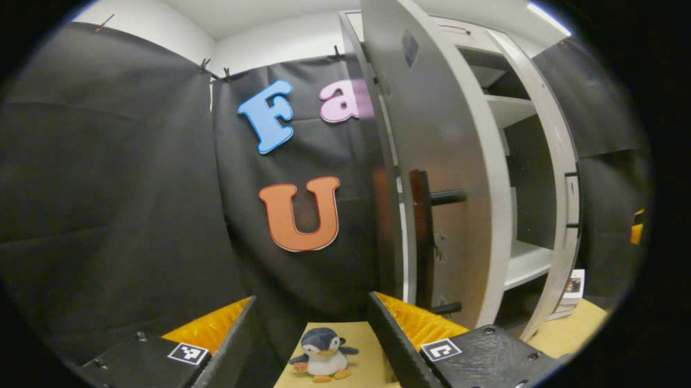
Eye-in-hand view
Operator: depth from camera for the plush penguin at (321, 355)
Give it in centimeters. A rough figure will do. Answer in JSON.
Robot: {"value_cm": 43}
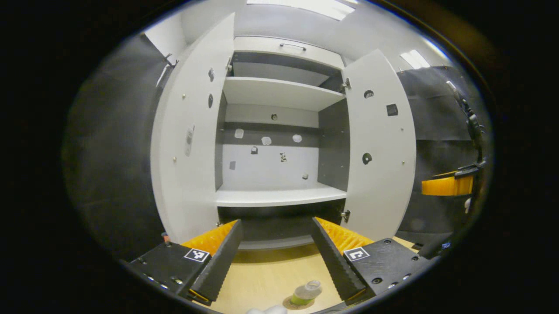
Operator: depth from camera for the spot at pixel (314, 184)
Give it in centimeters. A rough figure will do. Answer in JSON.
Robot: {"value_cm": 66}
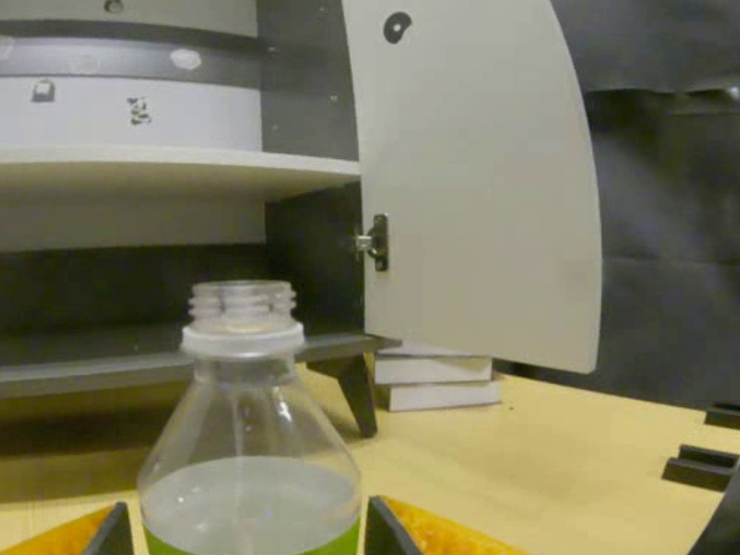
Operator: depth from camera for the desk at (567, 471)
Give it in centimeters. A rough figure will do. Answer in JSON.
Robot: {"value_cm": 41}
